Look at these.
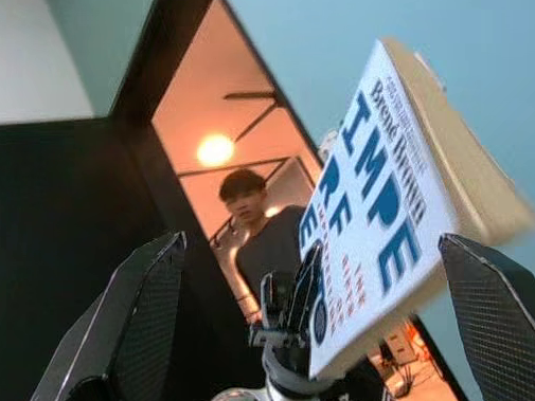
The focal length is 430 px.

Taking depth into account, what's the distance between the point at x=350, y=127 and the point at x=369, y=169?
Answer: 2.3 in
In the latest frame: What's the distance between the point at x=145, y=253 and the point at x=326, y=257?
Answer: 8.6 in
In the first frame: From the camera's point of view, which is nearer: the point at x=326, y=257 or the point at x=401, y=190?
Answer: the point at x=401, y=190
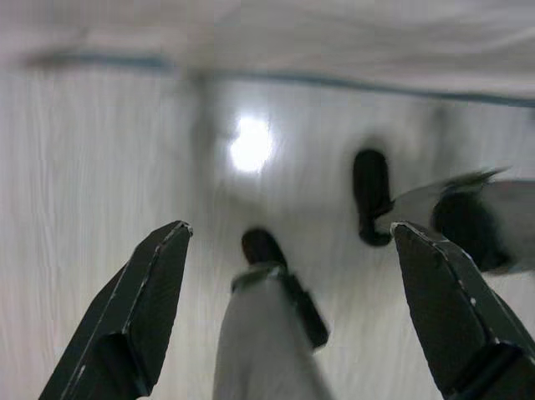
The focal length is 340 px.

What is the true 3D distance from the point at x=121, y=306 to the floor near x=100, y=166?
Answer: 24.8 in
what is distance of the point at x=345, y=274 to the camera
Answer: 27.7 in
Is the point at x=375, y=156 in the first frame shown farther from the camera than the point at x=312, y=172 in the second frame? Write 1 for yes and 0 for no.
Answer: 0
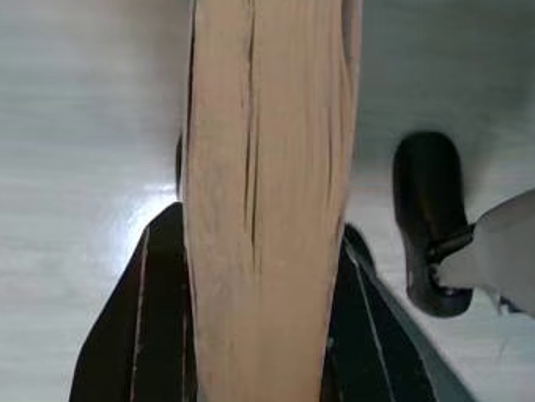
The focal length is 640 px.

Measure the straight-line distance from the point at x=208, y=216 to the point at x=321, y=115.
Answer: 0.6 in
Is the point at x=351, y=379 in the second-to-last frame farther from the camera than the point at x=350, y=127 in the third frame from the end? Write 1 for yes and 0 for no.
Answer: 1
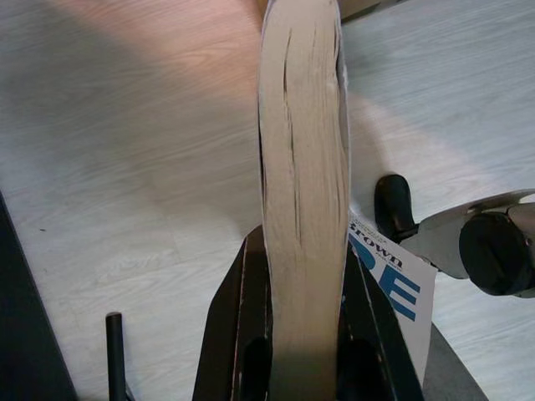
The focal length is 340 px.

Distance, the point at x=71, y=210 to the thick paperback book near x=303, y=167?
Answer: 27.1 in
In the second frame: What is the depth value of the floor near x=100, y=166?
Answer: 24.7 in
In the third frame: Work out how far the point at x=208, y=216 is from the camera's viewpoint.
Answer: 2.6 in
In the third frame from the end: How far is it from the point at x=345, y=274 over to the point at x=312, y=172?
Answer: 8.8 in
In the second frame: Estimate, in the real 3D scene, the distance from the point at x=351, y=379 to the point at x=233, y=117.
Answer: 24.2 in
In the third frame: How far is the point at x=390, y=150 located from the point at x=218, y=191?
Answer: 22.9 in
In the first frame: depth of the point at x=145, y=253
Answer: 3.8 in
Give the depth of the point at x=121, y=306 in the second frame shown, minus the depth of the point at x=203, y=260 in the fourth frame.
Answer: -22.6 in
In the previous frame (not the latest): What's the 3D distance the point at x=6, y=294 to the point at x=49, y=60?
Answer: 8.9 in
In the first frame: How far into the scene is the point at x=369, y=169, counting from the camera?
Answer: 9.8 in
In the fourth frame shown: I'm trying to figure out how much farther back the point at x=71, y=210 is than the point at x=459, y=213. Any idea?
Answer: 9.8 in
